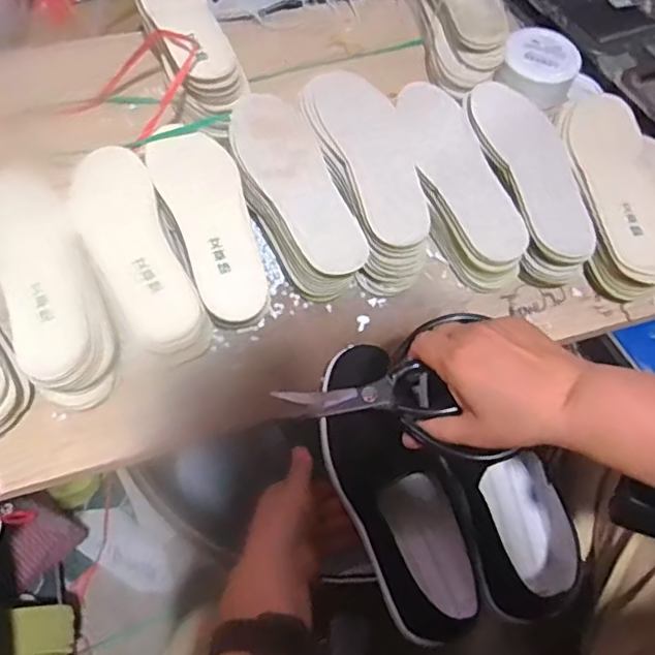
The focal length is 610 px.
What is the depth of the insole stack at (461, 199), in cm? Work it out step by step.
Edges: (402, 88), (508, 284)
Physical span ≈ 25.1 cm
Span in the image = √((508 − 402)² + (284 − 88)²) = 223 px
Depth = focal length × physical span / span in the image = 610 × 25.1 / 223 = 68.7 cm
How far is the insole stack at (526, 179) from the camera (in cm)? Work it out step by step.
Edges: (495, 81), (566, 283)
Physical span ≈ 24.7 cm
Span in the image = √((566 − 495)² + (283 − 81)²) = 214 px
Depth = focal length × physical span / span in the image = 610 × 24.7 / 214 = 70.4 cm
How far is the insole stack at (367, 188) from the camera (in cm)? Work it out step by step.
Edges: (336, 70), (407, 288)
Physical span ≈ 25.7 cm
Span in the image = √((407 − 336)² + (288 − 70)²) = 229 px
Depth = focal length × physical span / span in the image = 610 × 25.7 / 229 = 68.5 cm
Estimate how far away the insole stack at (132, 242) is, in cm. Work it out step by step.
Edges: (91, 151), (179, 363)
Physical span ≈ 22.7 cm
Span in the image = √((179 − 91)² + (363 − 151)²) = 230 px
Depth = focal length × physical span / span in the image = 610 × 22.7 / 230 = 60.2 cm
